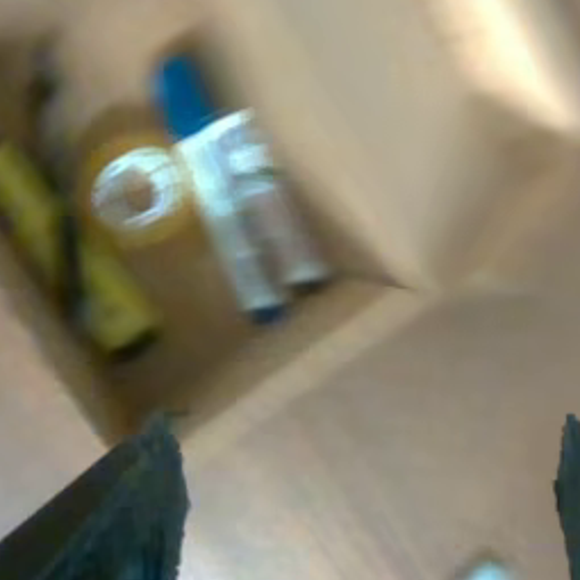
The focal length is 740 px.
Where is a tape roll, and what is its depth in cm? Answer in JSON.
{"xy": [133, 199], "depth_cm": 37.3}
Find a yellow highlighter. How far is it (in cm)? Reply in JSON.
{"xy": [121, 317], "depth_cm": 35.6}
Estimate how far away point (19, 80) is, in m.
0.359
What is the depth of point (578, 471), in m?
0.086
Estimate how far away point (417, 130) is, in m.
0.349
